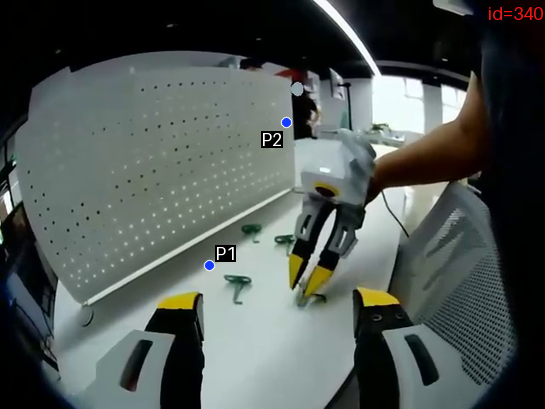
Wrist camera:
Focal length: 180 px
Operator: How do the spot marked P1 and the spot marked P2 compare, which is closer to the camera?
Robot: The spot marked P1.
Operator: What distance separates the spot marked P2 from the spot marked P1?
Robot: Approx. 44.2 cm.
